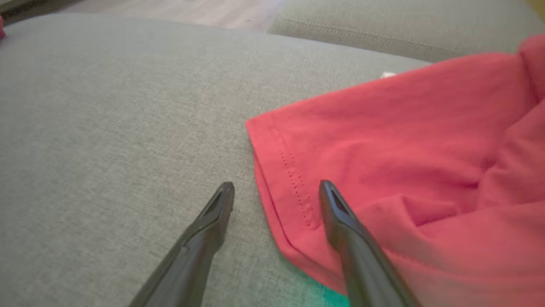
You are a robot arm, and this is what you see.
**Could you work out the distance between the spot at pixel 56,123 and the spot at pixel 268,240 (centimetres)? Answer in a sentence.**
The real-world distance between the spot at pixel 56,123 and the spot at pixel 268,240 is approximately 17.4 cm.

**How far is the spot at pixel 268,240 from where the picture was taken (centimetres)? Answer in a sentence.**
The distance between the lens and the spot at pixel 268,240 is 9.9 cm.

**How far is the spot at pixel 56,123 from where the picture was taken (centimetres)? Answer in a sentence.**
The distance from the camera to the spot at pixel 56,123 is 14.5 cm.

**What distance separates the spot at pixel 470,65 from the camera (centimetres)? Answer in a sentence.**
Relative to the camera, the spot at pixel 470,65 sits at a depth of 11.4 cm.

